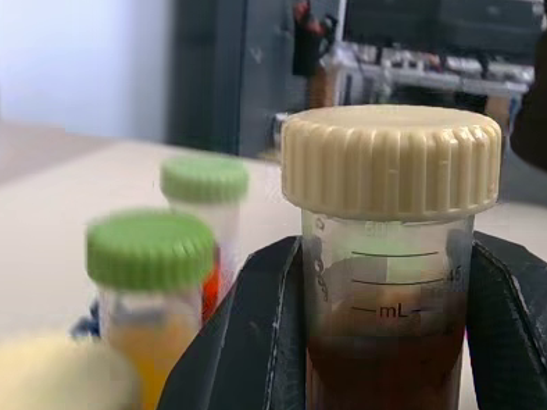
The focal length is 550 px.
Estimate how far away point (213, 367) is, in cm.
6.4
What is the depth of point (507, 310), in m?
0.074
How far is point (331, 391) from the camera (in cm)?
8.7
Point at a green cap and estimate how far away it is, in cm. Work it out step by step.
Location: (142, 250)
Endpoints: (86, 251), (213, 251)
Span in the image = 213 - 86 = 127 px
Real span ≈ 3.3 cm
Distance = focal length * real span / span in the image = 550 * 3.3 / 127 = 14.3 cm
